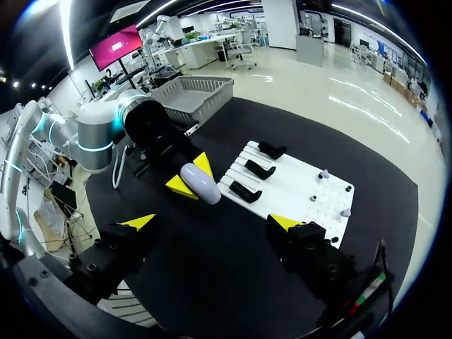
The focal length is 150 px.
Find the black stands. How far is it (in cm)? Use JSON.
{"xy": [254, 170], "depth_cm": 30.4}
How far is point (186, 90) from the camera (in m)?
0.67
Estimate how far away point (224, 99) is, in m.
0.51
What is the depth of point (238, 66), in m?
2.81
